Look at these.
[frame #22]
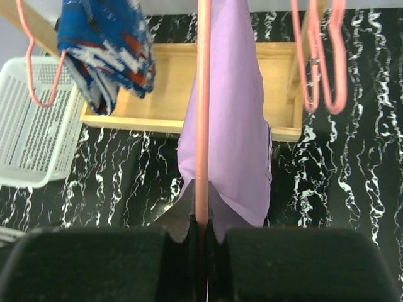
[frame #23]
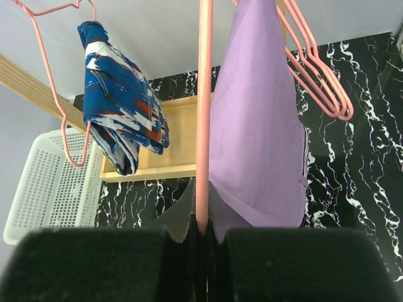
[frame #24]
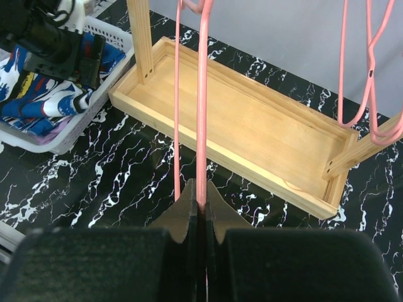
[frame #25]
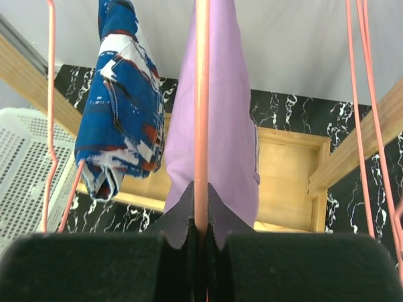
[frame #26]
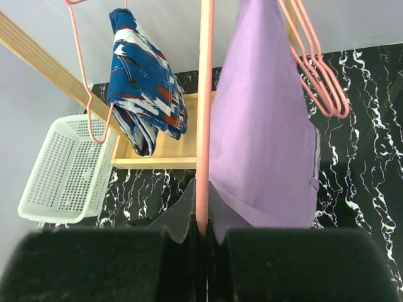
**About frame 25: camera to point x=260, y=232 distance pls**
34 mm from the camera.

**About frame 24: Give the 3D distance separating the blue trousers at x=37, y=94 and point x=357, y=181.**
753 mm

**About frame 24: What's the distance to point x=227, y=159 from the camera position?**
539 mm.

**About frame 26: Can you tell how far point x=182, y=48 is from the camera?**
Estimated at 807 mm.

